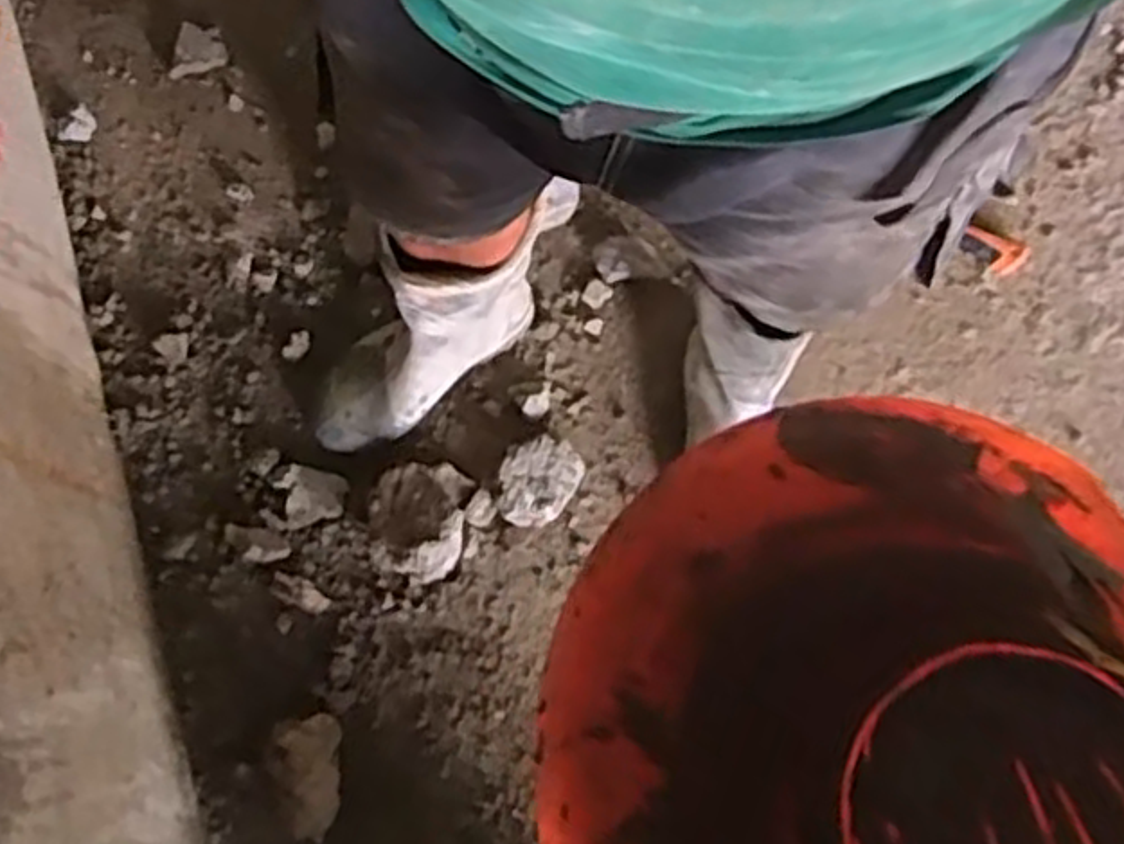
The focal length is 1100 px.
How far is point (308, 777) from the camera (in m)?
1.034
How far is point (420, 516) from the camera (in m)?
1.111
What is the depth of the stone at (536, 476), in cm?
116.9
